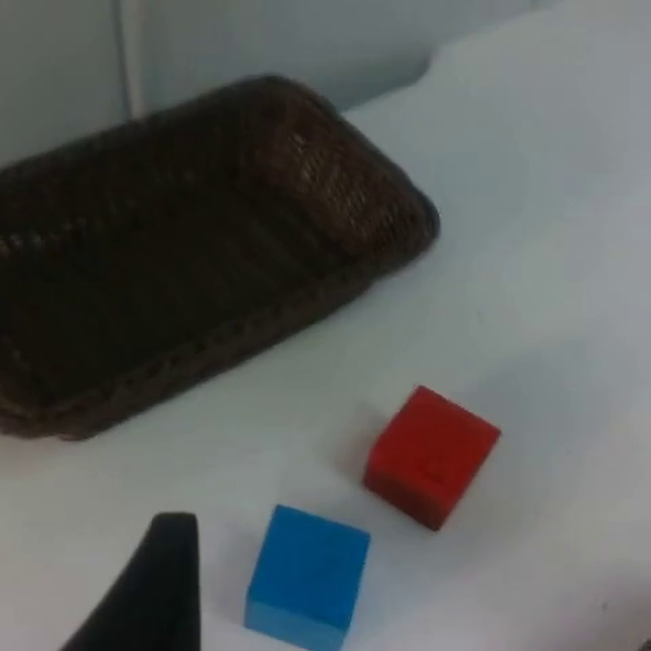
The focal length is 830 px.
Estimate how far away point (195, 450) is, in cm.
48.4
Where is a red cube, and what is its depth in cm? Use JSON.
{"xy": [431, 448], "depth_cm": 43.0}
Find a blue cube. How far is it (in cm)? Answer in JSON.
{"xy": [303, 593], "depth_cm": 38.4}
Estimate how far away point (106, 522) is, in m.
0.458
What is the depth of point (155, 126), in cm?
55.0
